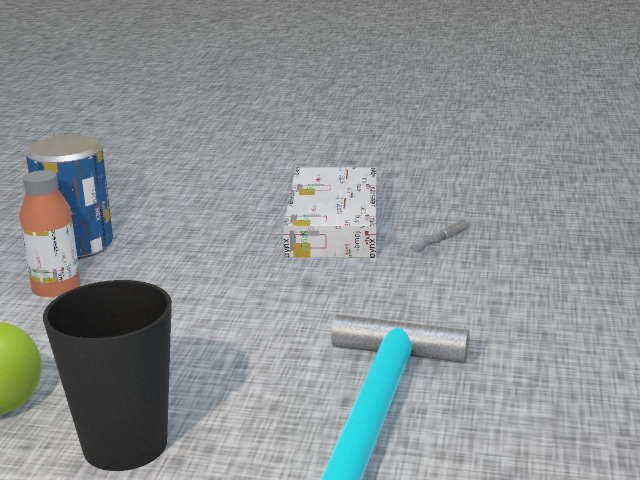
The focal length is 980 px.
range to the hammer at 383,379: 72.7 cm
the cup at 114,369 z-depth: 63.1 cm
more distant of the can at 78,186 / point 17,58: point 17,58
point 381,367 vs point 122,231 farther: point 122,231
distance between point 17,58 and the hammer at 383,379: 127.4 cm
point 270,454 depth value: 68.8 cm
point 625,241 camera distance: 99.7 cm
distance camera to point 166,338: 65.4 cm
